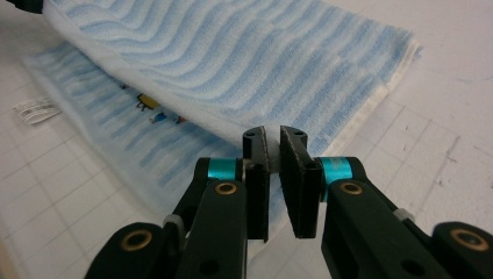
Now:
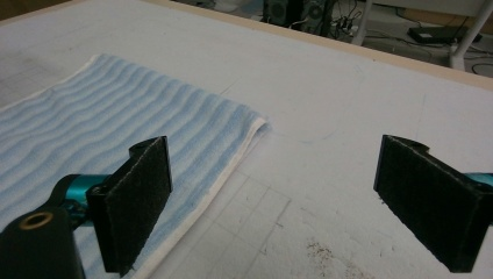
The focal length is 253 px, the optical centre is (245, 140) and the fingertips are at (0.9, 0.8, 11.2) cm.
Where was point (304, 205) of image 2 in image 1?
[476, 143]
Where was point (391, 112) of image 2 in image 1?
out of view
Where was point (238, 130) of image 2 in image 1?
[391, 51]
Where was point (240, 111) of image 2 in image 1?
[388, 31]
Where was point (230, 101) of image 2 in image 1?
[375, 21]
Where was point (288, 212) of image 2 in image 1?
[460, 148]
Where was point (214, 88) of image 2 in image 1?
[349, 7]
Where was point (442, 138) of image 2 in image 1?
out of view
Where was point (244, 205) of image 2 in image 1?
[406, 134]
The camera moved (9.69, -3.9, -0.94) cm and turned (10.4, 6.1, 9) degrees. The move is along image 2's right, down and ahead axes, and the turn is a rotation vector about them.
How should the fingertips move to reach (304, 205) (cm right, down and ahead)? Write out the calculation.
In image 1: (476, 143)
Lens distortion: small
Corrected for the turn = (476, 143) rotated by (-10.4, -6.1, -9) degrees = (433, 155)
Disparity in x = 433 − 304 = 129 px
Pixels from centre = 433 − 245 = 188 px
Depth = (focal length × move right − pixels from centre × move ahead) / disparity = (253 × 9.69 − 188 × (-0.94)) / 129 = (2451.57 − (-176.72)) / 129 = 2628.29 / 129 = 20.4 cm
Right of the camera = (x − centre x) × depth / focal length = (304 − 245) × 20.4 / 253 = 4.8 cm
Down from the camera = (y − centre y) × depth / focal length = (205 − 140) × 20.4 / 253 = 5.2 cm
From the fingertips = (right, down, depth) − fingertips = (4.8, 5.2, 20.4) − (0.9, 0.8, 11.2) = (3.9, 4.4, 9.2) cm
Between the fingers? no
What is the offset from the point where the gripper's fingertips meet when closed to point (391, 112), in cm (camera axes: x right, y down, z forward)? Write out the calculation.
In image 1: out of view, so can't triangulate
Depth by eye ≈ 27.6 cm
Right of the camera = (x − centre x) × depth / focal length = (391 − 245) × 27.6 / 253 = 15.9 cm
Down from the camera = (y − centre y) × depth / focal length = (112 − 140) × 27.6 / 253 = -3.1 cm
From the fingertips = (right, down, depth) − fingertips = (15.9, -3.1, 27.6) − (0.9, 0.8, 11.2) = (15.0, -3.9, 16.4) cm
Between the fingers? no
